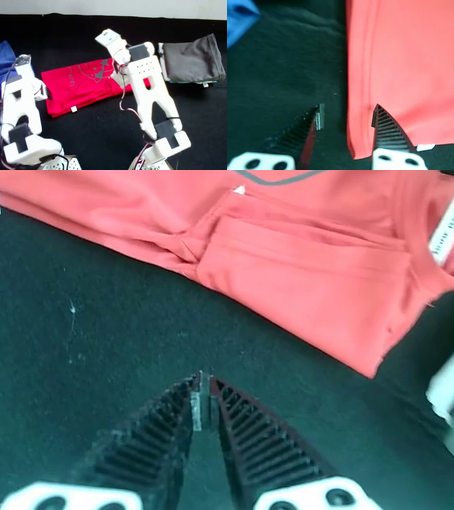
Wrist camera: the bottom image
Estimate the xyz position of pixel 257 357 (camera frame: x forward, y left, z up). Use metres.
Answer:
(0.249, -0.021, -0.012)

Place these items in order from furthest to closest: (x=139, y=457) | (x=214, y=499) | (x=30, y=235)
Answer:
(x=214, y=499) → (x=30, y=235) → (x=139, y=457)

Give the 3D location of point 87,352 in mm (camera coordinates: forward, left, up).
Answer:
(243, 93, -9)

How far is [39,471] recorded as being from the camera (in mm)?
268

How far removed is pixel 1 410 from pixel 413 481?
12.05 inches

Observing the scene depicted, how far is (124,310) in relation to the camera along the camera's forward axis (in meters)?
0.236

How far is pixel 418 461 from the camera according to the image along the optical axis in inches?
11.16

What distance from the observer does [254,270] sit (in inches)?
9.05

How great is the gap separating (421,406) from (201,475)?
169mm

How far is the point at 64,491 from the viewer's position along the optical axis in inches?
2.97

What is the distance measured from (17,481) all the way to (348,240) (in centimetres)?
28.5

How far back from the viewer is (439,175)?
220mm

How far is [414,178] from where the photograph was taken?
0.220 metres

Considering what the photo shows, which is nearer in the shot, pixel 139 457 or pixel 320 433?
pixel 139 457

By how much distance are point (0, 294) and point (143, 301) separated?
89 millimetres

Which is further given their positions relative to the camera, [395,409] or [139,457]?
[395,409]

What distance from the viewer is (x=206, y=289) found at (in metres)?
0.234

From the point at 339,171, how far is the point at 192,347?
5.58 inches

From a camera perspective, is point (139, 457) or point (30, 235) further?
point (30, 235)

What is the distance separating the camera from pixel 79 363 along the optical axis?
9.64 inches

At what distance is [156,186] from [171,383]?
0.416 feet

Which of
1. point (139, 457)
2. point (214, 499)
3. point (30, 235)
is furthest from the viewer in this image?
point (214, 499)

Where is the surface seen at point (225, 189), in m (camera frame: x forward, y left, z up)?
(0.215, 0.001, 0.090)
